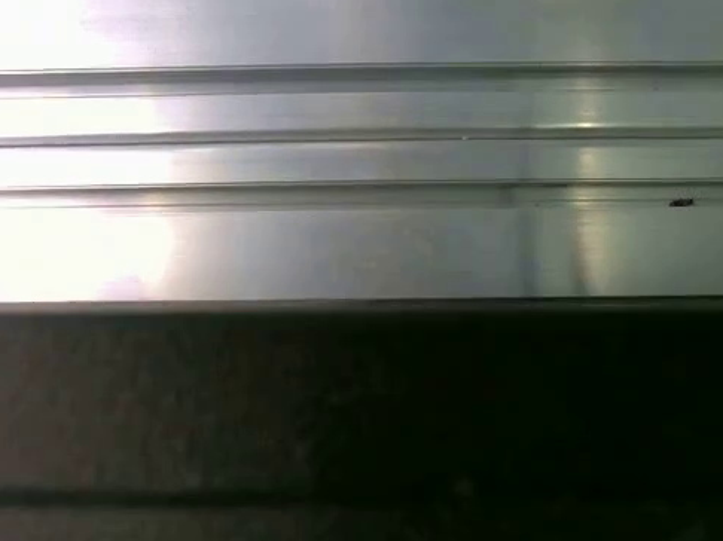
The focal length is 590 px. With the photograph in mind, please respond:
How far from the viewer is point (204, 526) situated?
199 mm

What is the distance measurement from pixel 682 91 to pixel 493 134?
0.218 ft

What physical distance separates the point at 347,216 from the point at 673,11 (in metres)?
0.131

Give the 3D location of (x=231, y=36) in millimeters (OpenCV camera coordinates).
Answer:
(-44, -79, 203)

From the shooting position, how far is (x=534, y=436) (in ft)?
0.649

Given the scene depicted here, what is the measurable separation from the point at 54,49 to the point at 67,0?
17 mm

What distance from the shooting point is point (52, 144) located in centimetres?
20.9

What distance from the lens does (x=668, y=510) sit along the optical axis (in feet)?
0.641

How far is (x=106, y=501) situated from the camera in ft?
0.654

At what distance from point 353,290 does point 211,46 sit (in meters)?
0.096

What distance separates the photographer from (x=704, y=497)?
195 mm

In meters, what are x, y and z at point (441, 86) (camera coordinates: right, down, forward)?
(0.027, -0.063, 0.202)

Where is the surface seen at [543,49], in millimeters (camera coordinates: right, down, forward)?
(62, -75, 200)

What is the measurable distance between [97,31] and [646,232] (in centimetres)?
20.2

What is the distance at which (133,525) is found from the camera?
199mm

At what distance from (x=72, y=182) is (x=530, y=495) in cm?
19.2

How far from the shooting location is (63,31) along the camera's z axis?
20.5 centimetres

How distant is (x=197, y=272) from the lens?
21.0 centimetres
